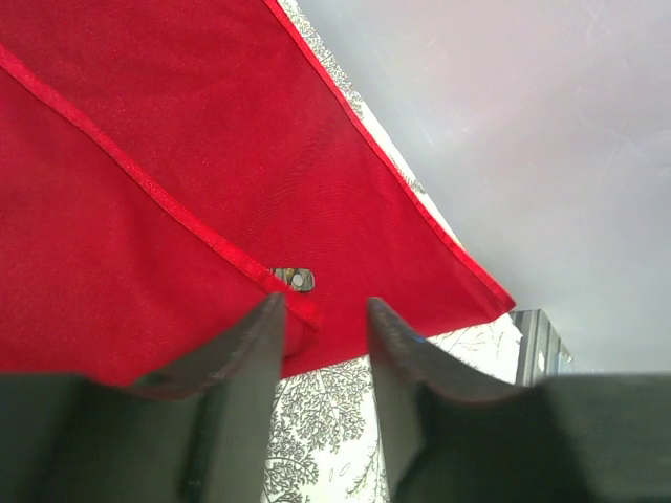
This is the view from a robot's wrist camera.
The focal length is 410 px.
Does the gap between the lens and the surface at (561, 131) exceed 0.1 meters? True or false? true
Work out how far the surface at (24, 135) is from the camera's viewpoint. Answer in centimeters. roughly 13.8 centimeters
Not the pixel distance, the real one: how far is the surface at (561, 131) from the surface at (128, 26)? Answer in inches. roughly 11.4 inches
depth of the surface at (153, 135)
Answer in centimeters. roughly 17.2 centimeters
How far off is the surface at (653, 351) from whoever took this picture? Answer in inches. roughly 16.4 inches
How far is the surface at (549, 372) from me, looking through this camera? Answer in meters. roughly 0.425 meters
